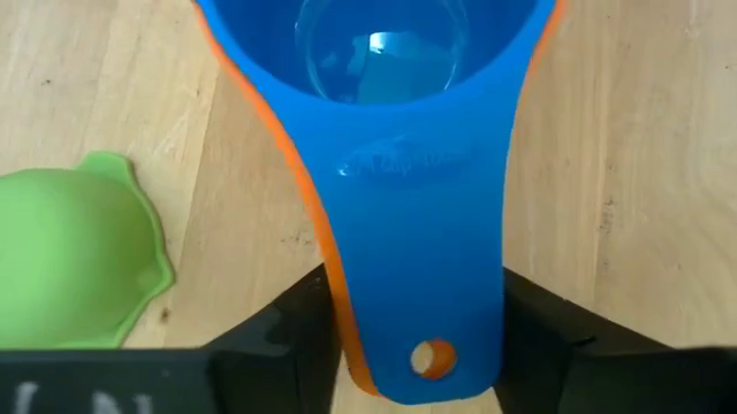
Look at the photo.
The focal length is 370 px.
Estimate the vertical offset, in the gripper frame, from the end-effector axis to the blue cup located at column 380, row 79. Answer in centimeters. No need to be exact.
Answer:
up by 5
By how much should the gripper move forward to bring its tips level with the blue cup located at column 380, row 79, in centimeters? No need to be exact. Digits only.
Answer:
3
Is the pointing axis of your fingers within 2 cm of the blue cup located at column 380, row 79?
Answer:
no
